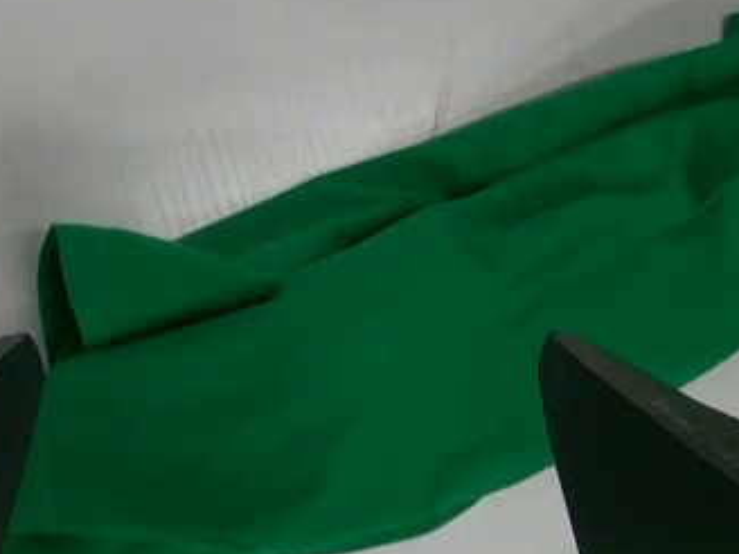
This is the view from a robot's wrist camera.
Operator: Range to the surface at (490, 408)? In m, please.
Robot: 0.313m.
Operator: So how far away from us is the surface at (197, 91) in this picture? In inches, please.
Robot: 12.3in.
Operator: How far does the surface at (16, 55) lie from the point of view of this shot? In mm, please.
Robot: 291mm.
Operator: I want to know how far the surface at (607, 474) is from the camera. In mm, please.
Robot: 122mm.
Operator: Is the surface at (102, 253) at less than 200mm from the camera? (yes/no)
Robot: No.
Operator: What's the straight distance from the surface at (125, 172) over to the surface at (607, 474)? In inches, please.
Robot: 8.9in.
